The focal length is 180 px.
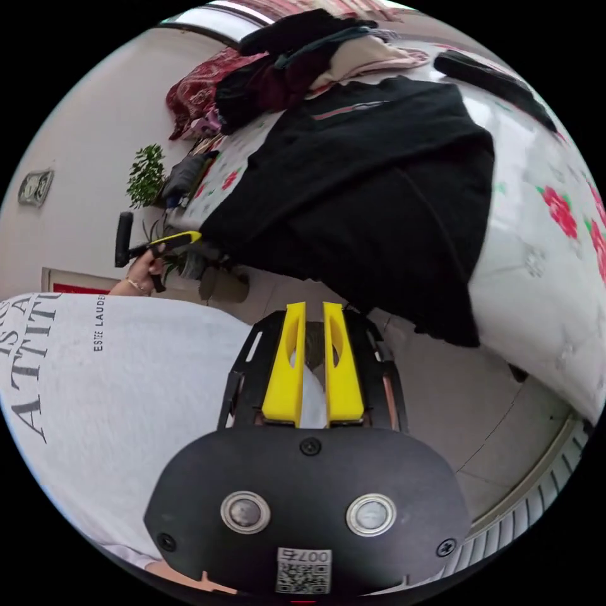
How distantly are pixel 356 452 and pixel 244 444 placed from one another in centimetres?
3.5

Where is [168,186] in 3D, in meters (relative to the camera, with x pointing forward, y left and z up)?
(0.678, 0.773, 0.695)

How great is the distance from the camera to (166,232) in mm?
1236

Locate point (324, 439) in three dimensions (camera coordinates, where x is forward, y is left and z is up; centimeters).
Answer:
(4.6, -0.6, -4.0)

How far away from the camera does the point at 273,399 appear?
2.55 inches

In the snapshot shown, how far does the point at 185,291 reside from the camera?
171.5 centimetres

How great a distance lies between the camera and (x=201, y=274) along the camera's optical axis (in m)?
1.634

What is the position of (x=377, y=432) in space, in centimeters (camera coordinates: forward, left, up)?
(4.6, -2.3, -3.9)

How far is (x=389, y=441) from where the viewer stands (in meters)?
0.043

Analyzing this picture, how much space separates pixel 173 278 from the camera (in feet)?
4.955

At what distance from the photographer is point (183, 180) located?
0.662 m

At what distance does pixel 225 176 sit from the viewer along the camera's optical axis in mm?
547

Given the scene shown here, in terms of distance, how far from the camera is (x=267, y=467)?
0.127 ft
